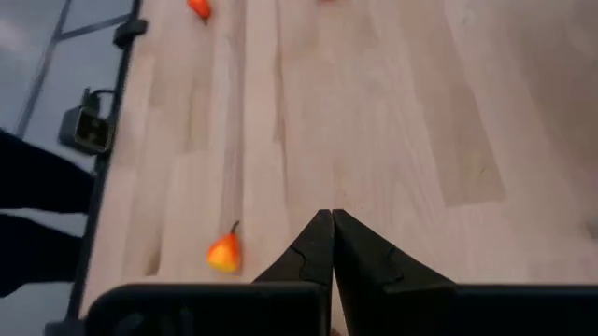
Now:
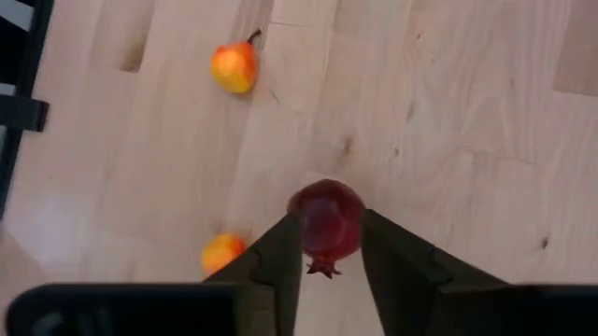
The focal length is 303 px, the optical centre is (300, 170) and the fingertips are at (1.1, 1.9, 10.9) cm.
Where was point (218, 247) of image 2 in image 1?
out of view
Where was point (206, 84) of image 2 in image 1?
[208, 272]
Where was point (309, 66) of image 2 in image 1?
[277, 237]
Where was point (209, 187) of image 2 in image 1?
out of view
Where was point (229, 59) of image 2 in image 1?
[220, 251]
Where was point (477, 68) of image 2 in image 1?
[391, 204]
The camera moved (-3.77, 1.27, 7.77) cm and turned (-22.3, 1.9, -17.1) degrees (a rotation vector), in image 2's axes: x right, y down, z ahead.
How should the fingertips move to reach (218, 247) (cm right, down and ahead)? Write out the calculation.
Same point in image 1: out of view, so can't triangulate
Estimated depth ≈ 18.7 cm
Right of the camera = (x - centre x) · depth / focal length = (218 - 300) · 18.7 / 303 = -5.1 cm
Down from the camera = (y - centre y) · depth / focal length = (247 - 170) · 18.7 / 303 = 4.8 cm
From the fingertips = (right, down, depth) - fingertips = (-5.1, 4.8, 18.7) - (1.1, 1.9, 10.9) = (-6.2, 2.9, 7.8) cm
Between the fingers? no
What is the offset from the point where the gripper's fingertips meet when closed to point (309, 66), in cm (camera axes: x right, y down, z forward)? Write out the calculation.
Same point in image 1: (277, 237)
Lens distortion: small
Corrected for the turn = (277, 237) rotated by (22.3, -1.9, 17.1) degrees = (266, 108)
Shift in x = 266 - 309 = -43 px
Pixels from centre = 266 - 300 = -34 px
Depth = (focal length · move right - pixels from centre · move ahead) / shift = (303 · (-3.77) - (-34) · 7.77) / (-43) = (-1142.31 - (-264.18)) / (-43) = -878.13 / (-43) = 20.4 cm
Right of the camera = (x - centre x) · depth / focal length = (309 - 300) · 20.4 / 303 = 0.6 cm
Down from the camera = (y - centre y) · depth / focal length = (66 - 170) · 20.4 / 303 = -7.0 cm
From the fingertips = (right, down, depth) - fingertips = (0.6, -7.0, 20.4) - (1.1, 1.9, 10.9) = (-0.5, -8.9, 9.5) cm
Between the fingers? no
